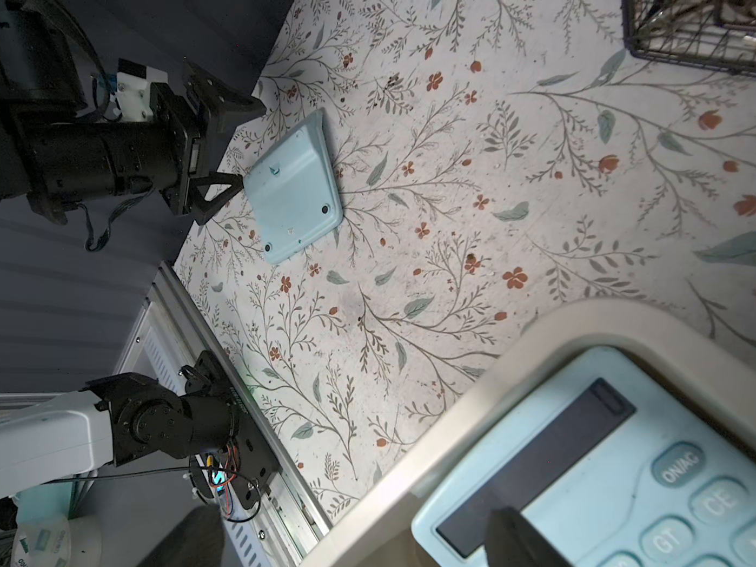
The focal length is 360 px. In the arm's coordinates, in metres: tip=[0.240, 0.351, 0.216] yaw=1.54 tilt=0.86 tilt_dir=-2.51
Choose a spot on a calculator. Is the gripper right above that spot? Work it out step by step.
Calculator: pixel (710, 553)
Where the gripper would land: (465, 470)
Offset right in the image ≈ 0.079 m
Offset up in the image ≈ -0.018 m
Image right, in the arm's axes = (cos(yaw), sin(yaw)) = (cos(1.54), sin(1.54)) = (0.031, 1.000)
Image up, in the arm's axes = (-sin(yaw), cos(yaw)) = (-1.000, 0.031)
Move = offset right × image right + offset up × image up = 0.079 × (0.031, 1.000) + (-0.018) × (-1.000, 0.031) = (0.020, 0.078) m
Target = tip + move = (0.240, 0.351) + (0.020, 0.078) = (0.260, 0.429) m
Length of the move = √(0.020² + 0.078²) = 0.081 m
Lined up (within 0.02 m)? 0.081 ≥ 0.02, so no
